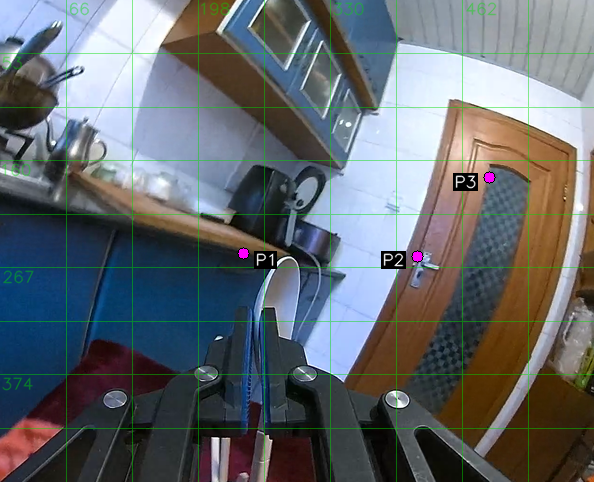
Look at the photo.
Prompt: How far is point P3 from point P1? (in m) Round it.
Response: 1.3

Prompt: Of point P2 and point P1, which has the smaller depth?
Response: point P1

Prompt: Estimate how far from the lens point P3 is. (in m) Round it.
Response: 1.3

